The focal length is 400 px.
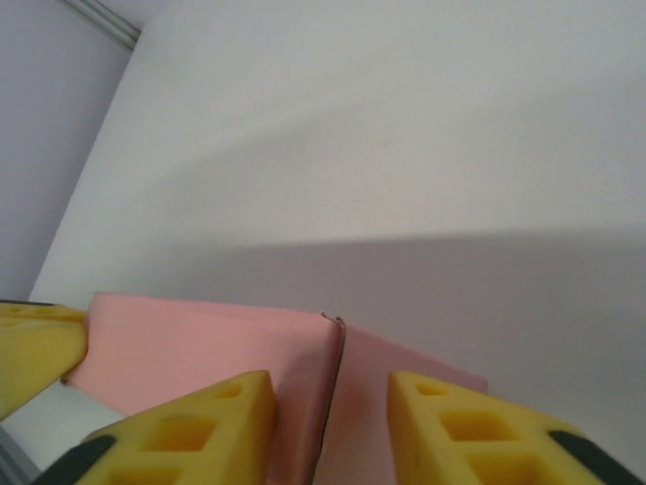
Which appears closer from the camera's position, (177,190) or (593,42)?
(593,42)

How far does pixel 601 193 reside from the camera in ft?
0.504

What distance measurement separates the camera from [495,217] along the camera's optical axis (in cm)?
17.7

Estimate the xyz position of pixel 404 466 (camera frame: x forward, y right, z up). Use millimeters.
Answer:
(82, 17, -47)

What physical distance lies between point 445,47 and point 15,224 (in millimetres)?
668

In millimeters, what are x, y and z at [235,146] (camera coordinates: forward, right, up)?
(347, -79, 84)

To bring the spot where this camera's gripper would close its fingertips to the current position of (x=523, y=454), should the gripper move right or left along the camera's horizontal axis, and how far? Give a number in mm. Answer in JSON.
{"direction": "right", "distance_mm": 29}

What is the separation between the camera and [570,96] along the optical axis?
17.5 centimetres

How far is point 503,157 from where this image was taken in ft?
0.608

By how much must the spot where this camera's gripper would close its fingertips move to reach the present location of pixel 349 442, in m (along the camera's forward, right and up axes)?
(0.001, 0.005, -0.013)

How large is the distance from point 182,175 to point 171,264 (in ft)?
0.328

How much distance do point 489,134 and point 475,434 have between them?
16.0 centimetres

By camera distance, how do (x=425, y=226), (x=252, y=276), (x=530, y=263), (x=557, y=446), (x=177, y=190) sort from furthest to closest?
(x=177, y=190) > (x=252, y=276) > (x=425, y=226) > (x=530, y=263) > (x=557, y=446)

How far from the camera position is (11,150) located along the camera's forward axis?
0.600 metres

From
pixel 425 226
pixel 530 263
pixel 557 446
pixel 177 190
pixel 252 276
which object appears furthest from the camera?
pixel 177 190

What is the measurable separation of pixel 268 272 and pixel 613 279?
18.4 cm

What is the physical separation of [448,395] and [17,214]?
2.392 ft

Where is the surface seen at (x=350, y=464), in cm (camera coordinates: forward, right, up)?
(9.5, 0.6, -5.4)

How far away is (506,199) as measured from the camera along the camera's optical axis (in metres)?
0.177

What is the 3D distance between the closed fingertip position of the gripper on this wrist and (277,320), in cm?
2.4

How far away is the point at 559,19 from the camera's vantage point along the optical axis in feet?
0.631

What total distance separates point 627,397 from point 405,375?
0.093 metres

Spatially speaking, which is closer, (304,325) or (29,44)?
(304,325)

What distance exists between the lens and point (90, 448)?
2.40 inches

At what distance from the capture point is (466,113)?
207 millimetres

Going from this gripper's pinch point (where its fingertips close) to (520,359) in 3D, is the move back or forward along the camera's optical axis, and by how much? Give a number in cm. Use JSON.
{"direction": "forward", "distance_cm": 5.7}

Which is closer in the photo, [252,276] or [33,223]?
[252,276]
